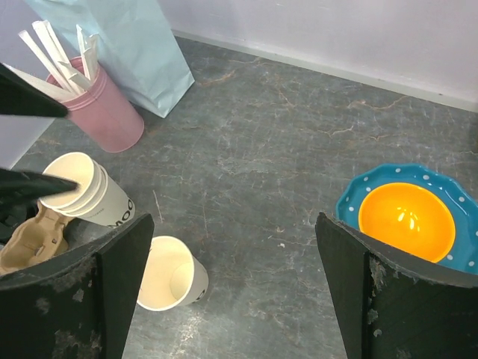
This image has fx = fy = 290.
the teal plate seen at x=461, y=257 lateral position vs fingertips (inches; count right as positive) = 12
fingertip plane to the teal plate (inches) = 4
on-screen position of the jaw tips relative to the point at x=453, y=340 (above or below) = above
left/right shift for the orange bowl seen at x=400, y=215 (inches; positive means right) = 9
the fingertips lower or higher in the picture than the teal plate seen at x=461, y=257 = higher
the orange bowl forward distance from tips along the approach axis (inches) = 5
